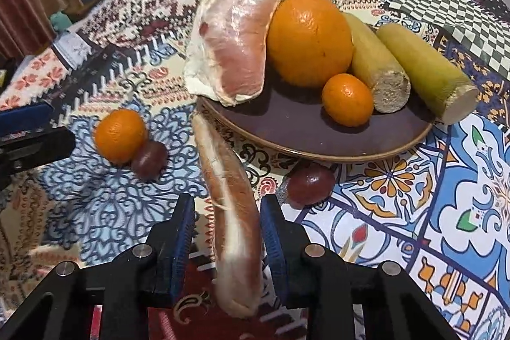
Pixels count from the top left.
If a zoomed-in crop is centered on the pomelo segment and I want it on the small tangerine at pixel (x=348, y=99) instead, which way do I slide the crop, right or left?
Right.
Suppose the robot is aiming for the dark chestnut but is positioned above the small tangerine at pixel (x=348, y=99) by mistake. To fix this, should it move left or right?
Left.
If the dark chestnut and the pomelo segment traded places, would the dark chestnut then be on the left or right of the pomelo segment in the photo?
Right.
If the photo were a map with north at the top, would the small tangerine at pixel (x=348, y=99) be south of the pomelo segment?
No.
